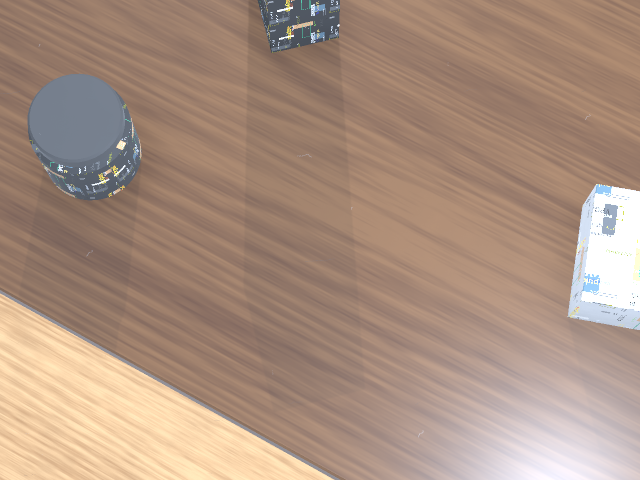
- viewer distance to the jar @ <84, 136>: 1037 millimetres.
- the spot at pixel <77, 188> distance from viewpoint: 1086 millimetres.
- the spot at pixel <329, 215> depth: 1118 millimetres.
- the spot at pixel <337, 388> depth: 1073 millimetres.
- 3D dist the jar @ <84, 136> to the spot at pixel <329, 215>: 227 millimetres.
